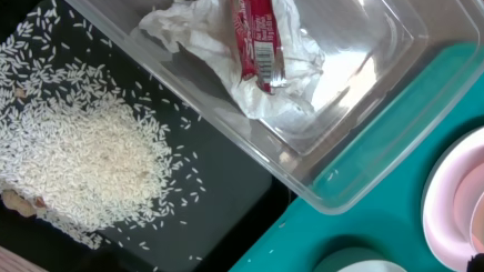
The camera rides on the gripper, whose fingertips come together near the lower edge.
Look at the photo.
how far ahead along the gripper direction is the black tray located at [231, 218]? ~21.7 centimetres
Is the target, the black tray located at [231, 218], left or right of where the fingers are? Left
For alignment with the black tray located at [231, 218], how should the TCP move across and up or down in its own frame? 6.4 centimetres left; 15.6 centimetres down
